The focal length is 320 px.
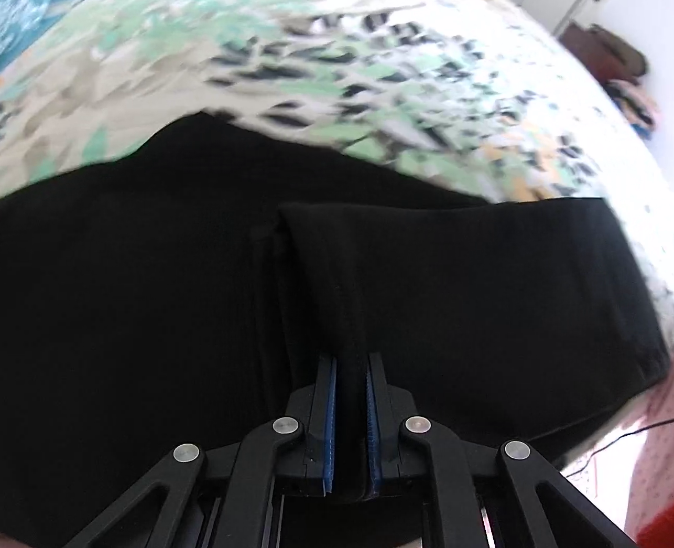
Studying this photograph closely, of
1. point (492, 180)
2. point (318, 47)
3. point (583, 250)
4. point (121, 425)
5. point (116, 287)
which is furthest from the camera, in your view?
point (318, 47)

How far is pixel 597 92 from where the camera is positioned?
59.4 cm

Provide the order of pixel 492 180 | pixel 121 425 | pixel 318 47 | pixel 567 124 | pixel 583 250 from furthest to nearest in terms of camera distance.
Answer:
pixel 567 124 > pixel 318 47 > pixel 492 180 > pixel 583 250 > pixel 121 425

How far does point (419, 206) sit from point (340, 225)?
62 millimetres

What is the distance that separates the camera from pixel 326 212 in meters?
0.17

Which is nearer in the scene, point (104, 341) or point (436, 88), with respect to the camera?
point (104, 341)

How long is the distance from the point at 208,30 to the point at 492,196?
0.37 meters

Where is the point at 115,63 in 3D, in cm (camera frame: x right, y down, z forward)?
(-24.5, -23.1, 23.5)

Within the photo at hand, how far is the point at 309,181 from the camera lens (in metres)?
0.19

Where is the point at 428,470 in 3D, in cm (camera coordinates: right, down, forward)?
(2.0, 4.4, 6.2)

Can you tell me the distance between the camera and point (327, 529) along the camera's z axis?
11.4 cm

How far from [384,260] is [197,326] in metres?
0.10

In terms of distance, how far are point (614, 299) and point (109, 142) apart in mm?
426

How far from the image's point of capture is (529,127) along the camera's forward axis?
33.9 cm

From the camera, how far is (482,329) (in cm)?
16.2

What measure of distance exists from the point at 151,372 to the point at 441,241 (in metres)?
0.17

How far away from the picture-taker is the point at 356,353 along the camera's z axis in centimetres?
12.0

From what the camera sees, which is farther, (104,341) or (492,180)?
(492,180)

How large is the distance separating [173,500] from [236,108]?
0.26m

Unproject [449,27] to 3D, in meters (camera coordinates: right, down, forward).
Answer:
(0.198, -0.446, 0.434)

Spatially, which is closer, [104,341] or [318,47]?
[104,341]

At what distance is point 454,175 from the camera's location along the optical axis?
0.24 m

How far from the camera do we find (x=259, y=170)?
18.4 centimetres
